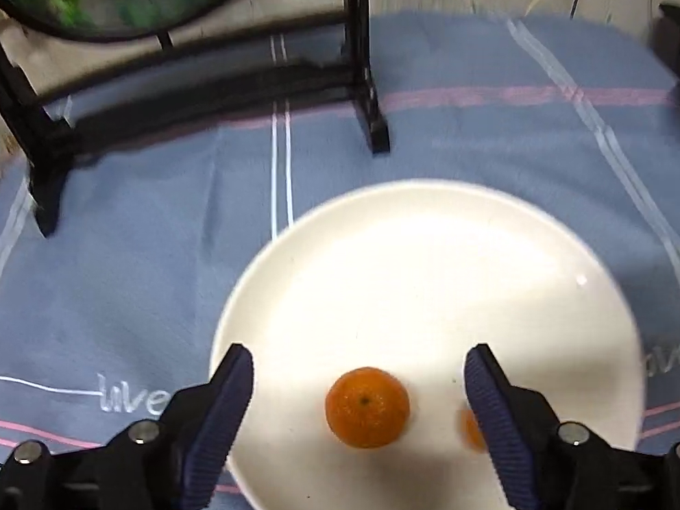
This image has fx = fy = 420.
### How far does the camera sit from the white plate?
approximately 27.9 centimetres

### Could a parallel gripper set to 3.3 centimetres close around the orange seen at (366, 402)?
no

### How far away does the orange seen at (366, 402) sit from the point where this was shot?
approximately 20.0 centimetres

